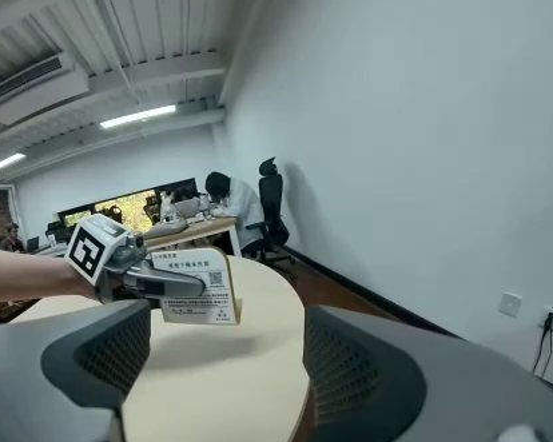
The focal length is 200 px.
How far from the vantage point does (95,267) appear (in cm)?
19.8

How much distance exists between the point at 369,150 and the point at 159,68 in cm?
264.6

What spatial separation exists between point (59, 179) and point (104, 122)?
2437mm

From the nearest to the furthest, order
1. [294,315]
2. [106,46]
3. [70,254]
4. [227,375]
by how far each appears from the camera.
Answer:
[70,254] → [227,375] → [294,315] → [106,46]

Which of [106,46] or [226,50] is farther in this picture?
[226,50]

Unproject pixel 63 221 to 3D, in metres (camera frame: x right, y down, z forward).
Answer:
(-4.704, 0.086, 2.983)

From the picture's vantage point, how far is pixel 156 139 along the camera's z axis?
3.52 metres

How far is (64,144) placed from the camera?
2.48 metres

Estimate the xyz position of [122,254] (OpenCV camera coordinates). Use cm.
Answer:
(-21.3, 5.1, 23.0)

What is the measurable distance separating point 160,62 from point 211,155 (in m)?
2.30

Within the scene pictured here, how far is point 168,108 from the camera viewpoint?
7.760 feet

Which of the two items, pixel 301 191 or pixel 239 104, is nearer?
pixel 301 191

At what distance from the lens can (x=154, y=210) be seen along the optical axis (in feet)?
11.04

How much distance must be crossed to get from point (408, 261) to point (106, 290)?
1.35 meters

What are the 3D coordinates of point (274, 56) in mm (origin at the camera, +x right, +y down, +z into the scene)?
(54, -1469, 1528)

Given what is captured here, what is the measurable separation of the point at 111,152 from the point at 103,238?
455.4cm

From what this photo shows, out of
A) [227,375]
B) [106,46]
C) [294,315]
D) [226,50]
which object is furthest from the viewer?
[226,50]

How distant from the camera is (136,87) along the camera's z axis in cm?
191.2

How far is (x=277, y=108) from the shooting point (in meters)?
1.83

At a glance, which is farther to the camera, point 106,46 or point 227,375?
point 106,46

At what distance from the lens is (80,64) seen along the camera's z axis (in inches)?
49.09

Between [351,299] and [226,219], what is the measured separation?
116.4 centimetres

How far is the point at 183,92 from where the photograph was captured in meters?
3.02
